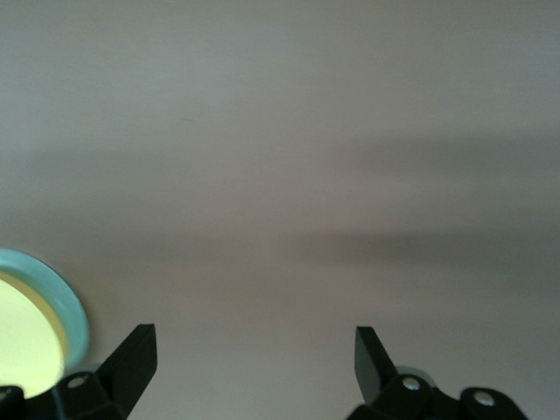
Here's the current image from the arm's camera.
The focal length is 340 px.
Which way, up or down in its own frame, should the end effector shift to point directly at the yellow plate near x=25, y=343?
You'd move down.
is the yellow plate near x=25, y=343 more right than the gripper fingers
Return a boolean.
False
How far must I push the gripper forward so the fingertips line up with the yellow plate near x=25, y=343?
The yellow plate near x=25, y=343: 19.9 cm.
